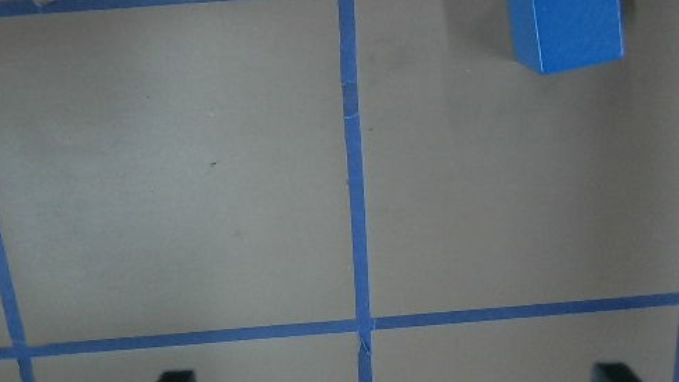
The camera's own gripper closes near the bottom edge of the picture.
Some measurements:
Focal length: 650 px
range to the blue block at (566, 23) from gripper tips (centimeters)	26
